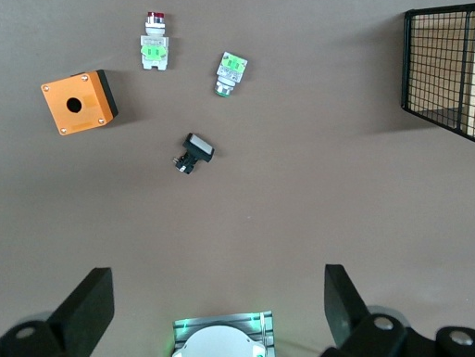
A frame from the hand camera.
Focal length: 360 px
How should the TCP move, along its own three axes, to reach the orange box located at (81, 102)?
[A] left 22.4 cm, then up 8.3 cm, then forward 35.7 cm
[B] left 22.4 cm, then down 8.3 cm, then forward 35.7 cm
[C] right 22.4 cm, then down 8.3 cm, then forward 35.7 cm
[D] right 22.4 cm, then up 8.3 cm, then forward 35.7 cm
A
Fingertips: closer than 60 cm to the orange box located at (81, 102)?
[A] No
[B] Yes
B
